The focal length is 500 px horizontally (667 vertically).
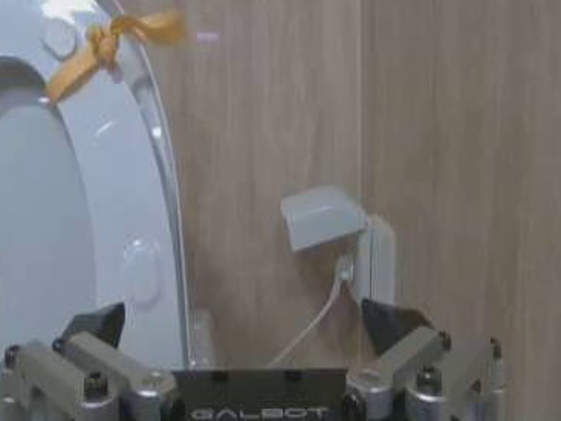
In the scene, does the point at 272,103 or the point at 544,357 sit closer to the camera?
the point at 544,357

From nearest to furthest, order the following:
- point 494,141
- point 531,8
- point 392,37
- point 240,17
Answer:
1. point 531,8
2. point 494,141
3. point 392,37
4. point 240,17

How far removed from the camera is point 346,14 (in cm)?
79.9

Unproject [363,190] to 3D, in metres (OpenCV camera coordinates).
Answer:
(0.133, -0.026, 0.821)

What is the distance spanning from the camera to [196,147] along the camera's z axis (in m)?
0.795

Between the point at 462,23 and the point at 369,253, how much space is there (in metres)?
0.266

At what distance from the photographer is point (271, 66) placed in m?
0.796

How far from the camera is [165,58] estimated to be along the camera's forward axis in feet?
2.533

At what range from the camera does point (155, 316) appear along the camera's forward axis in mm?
463

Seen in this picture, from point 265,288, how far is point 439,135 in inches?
14.84

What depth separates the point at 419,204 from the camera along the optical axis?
62.1 centimetres

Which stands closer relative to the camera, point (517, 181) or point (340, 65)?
point (517, 181)

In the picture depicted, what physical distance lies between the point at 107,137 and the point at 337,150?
1.419 ft

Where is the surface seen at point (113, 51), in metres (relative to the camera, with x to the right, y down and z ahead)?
(-0.170, -0.122, 0.481)

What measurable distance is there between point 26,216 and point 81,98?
4.78 inches

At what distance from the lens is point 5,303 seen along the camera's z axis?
51.2 cm

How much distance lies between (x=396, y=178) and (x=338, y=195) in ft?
0.311

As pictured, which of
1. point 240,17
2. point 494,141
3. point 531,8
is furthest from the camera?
point 240,17

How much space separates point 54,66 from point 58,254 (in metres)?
0.153

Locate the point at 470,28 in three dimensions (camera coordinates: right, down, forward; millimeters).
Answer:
(184, -134, 491)

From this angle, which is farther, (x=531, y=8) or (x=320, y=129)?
(x=320, y=129)

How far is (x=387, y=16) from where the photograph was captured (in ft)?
2.261

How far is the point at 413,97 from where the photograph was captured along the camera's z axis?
62.0cm
